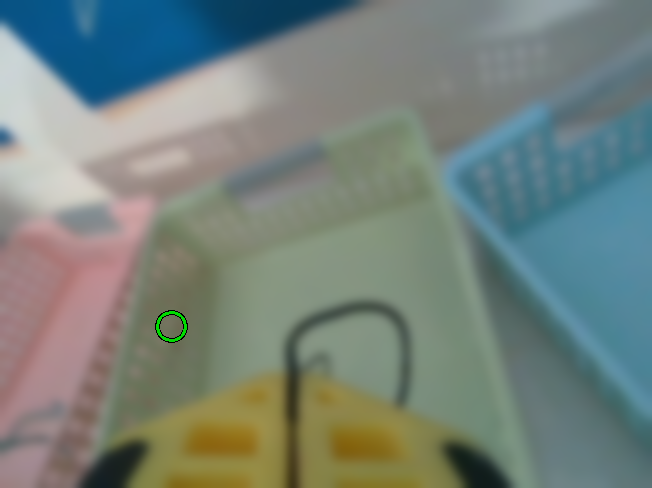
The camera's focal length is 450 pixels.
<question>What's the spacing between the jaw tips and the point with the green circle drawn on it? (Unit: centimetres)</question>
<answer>23.9 centimetres</answer>
